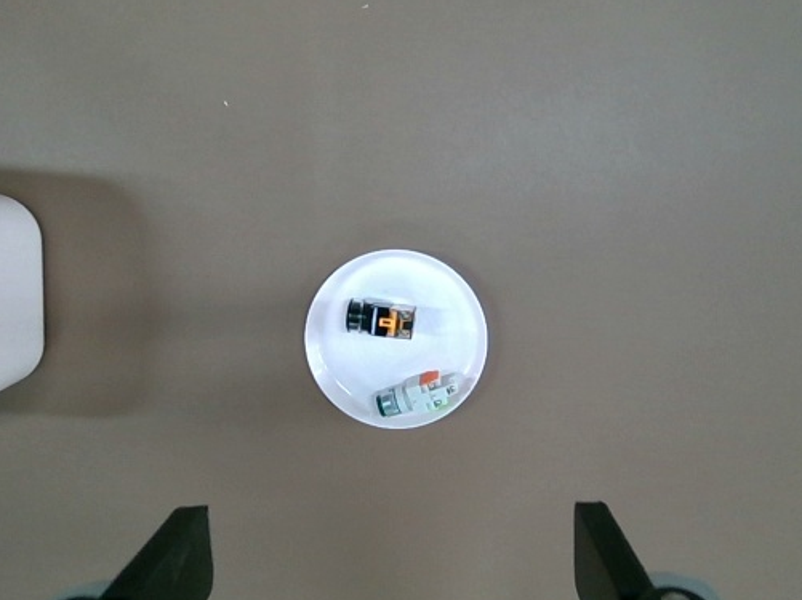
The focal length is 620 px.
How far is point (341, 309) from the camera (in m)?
0.637
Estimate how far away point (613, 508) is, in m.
0.661
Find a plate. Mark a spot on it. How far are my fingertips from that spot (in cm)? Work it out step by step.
Where the fingertips would meet: at (391, 516), depth ≈ 16.4 cm
Plate: at (336, 360), depth ≈ 64.4 cm
Forward = object depth - fingertip depth = 64.4 - 16.4 = 48.0 cm
Right of the fingertips ≈ -8.8 cm
Down from the fingertips ≈ 1.3 cm
Total distance = √(forward² + right² + down²) = √(48.0² + (-8.8)² + 1.3²) = 48.8 cm
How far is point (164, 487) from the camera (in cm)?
67.5
